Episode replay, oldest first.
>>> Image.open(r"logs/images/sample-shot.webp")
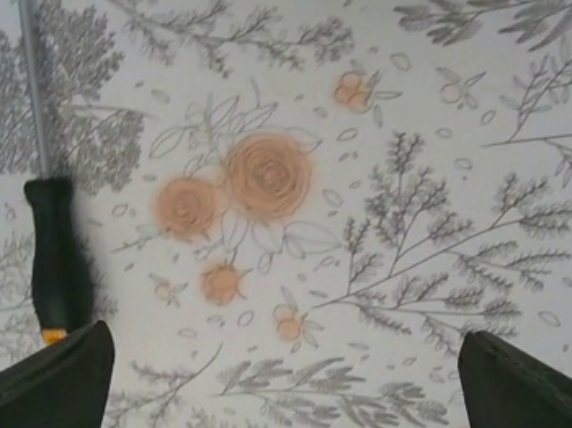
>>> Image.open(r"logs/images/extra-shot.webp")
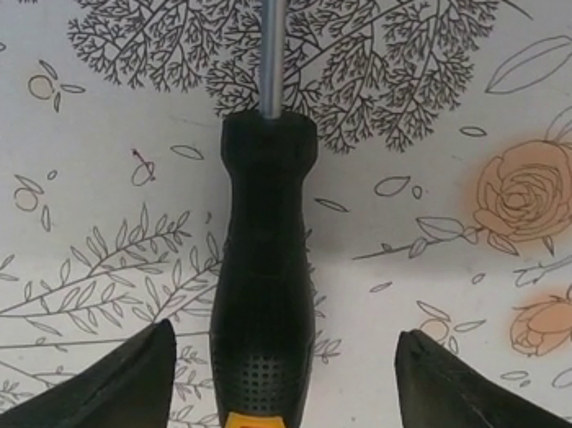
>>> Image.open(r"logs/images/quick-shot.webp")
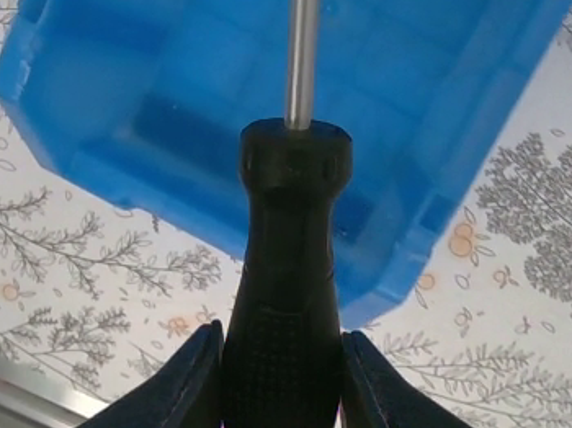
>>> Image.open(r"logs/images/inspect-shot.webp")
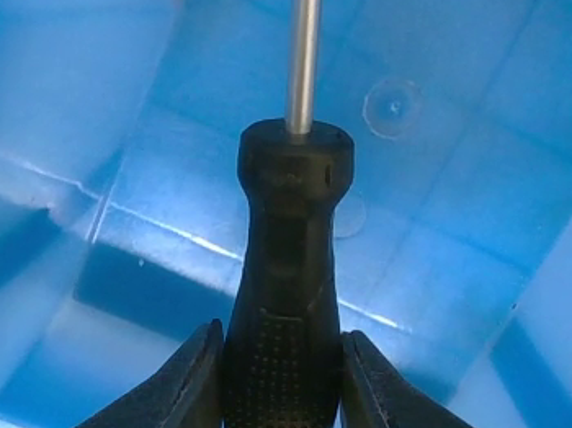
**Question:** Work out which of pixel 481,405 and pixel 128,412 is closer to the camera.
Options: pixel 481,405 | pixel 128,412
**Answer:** pixel 128,412

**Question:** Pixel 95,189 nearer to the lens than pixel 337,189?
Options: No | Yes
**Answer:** No

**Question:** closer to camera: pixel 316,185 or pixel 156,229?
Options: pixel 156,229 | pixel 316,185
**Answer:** pixel 316,185

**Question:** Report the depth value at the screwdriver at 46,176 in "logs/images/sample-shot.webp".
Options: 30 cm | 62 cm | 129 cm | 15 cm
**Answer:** 30 cm

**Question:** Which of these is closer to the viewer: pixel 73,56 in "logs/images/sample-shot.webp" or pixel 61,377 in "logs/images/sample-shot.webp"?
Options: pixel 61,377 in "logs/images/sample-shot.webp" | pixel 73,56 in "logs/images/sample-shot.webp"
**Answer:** pixel 61,377 in "logs/images/sample-shot.webp"

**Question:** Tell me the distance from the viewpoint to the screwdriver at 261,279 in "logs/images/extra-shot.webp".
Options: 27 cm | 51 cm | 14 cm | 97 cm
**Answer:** 14 cm

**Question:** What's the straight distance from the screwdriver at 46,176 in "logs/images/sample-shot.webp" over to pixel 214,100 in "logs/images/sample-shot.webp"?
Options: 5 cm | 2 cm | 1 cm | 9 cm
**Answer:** 9 cm

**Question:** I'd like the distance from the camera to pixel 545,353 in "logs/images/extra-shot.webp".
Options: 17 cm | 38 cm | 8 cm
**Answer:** 17 cm

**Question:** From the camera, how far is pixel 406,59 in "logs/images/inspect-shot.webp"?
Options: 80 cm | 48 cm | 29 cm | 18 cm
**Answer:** 18 cm

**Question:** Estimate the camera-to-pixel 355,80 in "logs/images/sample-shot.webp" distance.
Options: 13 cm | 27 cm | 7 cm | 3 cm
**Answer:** 27 cm

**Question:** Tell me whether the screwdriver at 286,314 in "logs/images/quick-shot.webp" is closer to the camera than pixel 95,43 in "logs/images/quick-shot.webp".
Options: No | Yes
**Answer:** Yes

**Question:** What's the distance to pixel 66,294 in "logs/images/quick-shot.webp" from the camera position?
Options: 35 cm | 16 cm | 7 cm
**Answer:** 35 cm

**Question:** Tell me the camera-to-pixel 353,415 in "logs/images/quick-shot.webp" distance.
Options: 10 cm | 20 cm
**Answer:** 10 cm

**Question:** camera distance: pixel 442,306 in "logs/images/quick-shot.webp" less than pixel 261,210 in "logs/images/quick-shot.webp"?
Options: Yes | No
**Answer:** No

